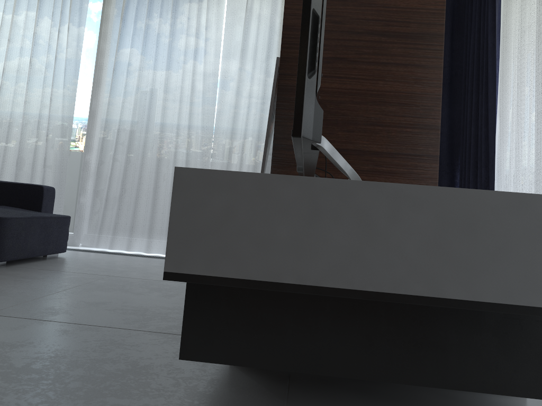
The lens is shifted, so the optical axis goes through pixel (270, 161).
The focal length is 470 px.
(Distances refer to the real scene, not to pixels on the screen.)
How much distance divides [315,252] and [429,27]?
1.83 metres

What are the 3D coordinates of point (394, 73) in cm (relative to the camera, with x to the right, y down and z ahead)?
(60, -43, 227)

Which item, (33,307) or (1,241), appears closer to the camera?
(33,307)

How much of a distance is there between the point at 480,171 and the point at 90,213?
10.3 feet

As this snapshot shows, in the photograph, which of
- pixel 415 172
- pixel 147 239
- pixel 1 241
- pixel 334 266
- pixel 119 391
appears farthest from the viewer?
pixel 147 239

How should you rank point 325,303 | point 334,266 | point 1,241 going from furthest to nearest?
point 1,241 → point 325,303 → point 334,266

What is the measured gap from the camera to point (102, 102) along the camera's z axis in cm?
416

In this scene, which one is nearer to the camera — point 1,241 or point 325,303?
point 325,303

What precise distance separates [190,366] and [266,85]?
299cm

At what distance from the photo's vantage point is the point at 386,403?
44.6 inches

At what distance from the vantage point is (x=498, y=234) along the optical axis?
31.1 inches

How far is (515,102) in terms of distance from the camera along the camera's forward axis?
309 cm

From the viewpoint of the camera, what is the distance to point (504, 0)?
325cm

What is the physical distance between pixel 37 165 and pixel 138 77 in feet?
3.97

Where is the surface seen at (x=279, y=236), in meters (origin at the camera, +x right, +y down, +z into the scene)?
(0.02, 0.13, 0.82)

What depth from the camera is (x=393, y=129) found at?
7.36ft

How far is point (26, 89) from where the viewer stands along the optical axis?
13.8 ft

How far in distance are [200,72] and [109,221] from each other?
59.8 inches

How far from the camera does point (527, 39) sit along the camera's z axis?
117 inches

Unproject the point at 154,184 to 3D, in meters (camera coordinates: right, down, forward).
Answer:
(-0.99, 0.20, 3.99)

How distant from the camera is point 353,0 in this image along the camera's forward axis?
233 centimetres

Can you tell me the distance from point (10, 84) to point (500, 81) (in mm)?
4120
